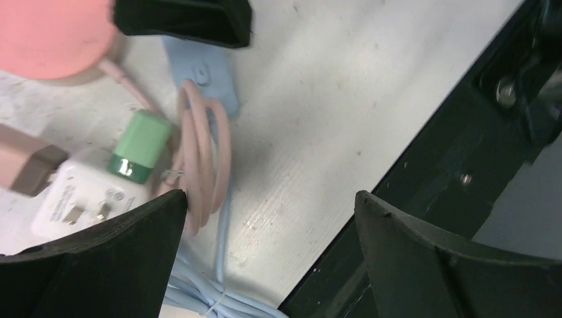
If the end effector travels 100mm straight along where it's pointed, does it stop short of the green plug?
No.
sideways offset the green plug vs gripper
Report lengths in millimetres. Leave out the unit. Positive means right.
-90
